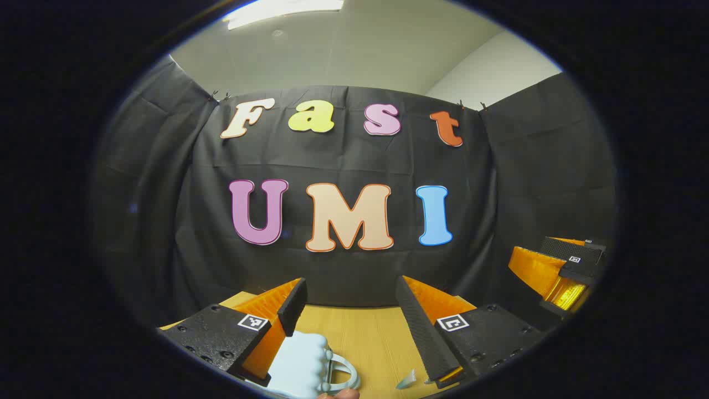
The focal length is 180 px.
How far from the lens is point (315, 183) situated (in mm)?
657

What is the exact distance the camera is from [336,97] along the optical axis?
706mm

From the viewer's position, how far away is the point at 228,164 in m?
0.651

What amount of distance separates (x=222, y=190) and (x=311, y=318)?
724 millimetres

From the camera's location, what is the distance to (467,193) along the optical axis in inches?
27.51

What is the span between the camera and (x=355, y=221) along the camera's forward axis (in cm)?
64.9

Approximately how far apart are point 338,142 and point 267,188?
353mm

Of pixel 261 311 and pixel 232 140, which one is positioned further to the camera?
pixel 232 140

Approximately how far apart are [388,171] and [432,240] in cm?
37.1

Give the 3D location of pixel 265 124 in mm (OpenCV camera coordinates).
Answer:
(-406, -403, 668)

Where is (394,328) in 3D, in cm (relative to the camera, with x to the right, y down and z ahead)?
(14.3, 50.7, 46.2)

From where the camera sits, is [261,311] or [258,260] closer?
[261,311]

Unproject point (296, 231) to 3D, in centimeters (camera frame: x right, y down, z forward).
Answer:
(-21.9, 12.7, 64.1)

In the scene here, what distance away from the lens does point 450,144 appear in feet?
2.373

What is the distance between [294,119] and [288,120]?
3.1cm

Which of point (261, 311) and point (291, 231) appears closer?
point (261, 311)

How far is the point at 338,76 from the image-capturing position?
5.771 feet

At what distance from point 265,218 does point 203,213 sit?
0.383m

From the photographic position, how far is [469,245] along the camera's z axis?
668mm

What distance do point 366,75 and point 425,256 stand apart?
2.446 m

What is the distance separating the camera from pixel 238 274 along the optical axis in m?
0.628
